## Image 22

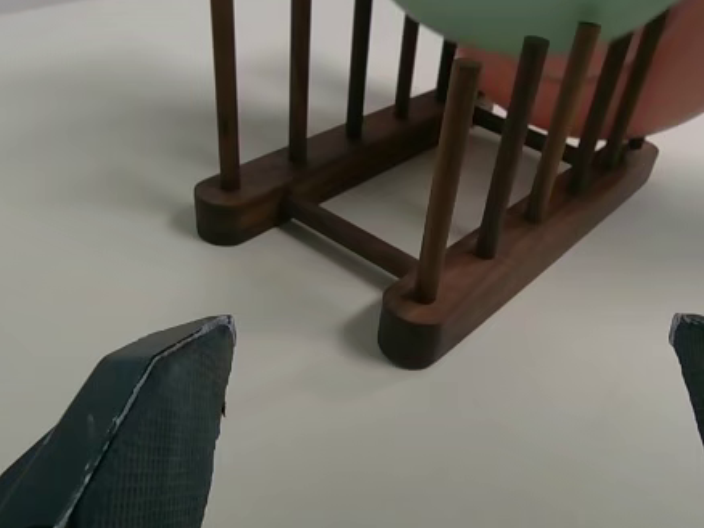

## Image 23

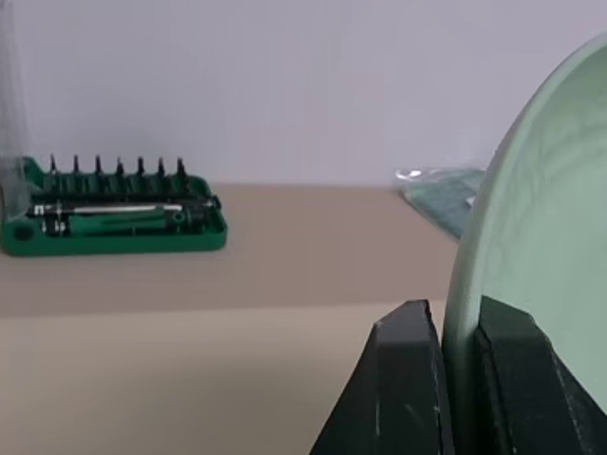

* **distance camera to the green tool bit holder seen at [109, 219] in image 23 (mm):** 493
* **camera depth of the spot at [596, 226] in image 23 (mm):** 139
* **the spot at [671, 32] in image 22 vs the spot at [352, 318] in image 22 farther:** spot at [671, 32] in image 22
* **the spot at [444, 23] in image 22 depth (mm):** 251
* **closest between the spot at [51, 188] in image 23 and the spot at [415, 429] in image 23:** spot at [415, 429] in image 23
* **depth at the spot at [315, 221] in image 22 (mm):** 251
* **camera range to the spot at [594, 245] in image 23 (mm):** 138
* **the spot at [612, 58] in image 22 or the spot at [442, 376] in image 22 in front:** spot at [442, 376] in image 22
